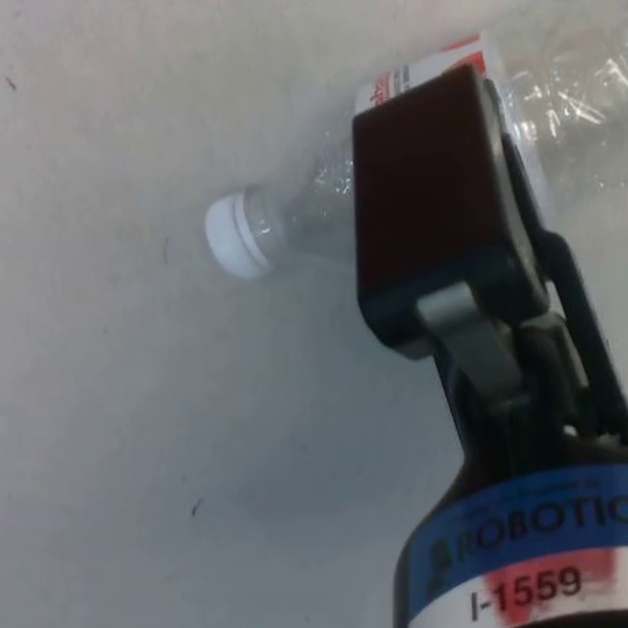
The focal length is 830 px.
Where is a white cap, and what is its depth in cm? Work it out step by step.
Location: (236, 249)
Endpoints: (218, 199), (249, 280)
Apparent size = sqrt((249 - 218)^2 + (280 - 199)^2) = 87 px
Real size ≈ 3.1 cm
Distance = focal length * real size / apparent size = 830 * 3.1 / 87 = 29.6 cm
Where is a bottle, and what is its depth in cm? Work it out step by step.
Location: (616, 89)
Endpoints: (493, 26), (563, 201)
Apparent size = sqrt((563 - 493)^2 + (201 - 26)^2) = 188 px
Real size ≈ 6.2 cm
Distance = focal length * real size / apparent size = 830 * 6.2 / 188 = 27.4 cm
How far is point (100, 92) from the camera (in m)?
0.310
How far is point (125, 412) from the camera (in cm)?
41.8
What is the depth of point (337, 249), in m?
0.298
